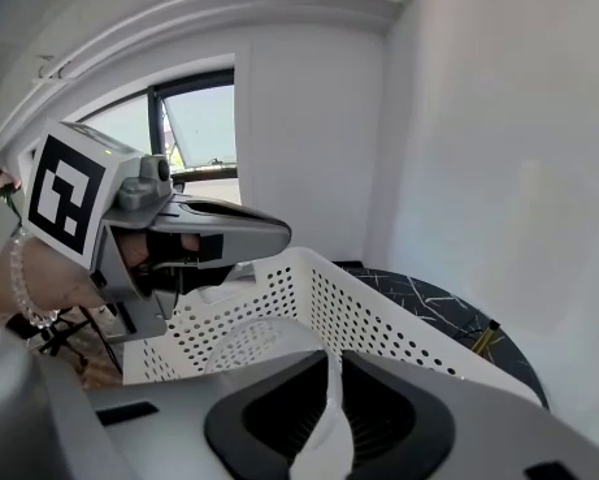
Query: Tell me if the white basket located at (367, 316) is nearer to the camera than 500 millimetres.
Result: yes
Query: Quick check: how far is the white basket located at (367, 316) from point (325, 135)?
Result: That's roughly 145.9 centimetres.
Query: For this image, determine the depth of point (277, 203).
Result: Depth: 163.8 centimetres.
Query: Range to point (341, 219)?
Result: Approximately 166.1 centimetres.
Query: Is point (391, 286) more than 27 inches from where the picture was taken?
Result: no
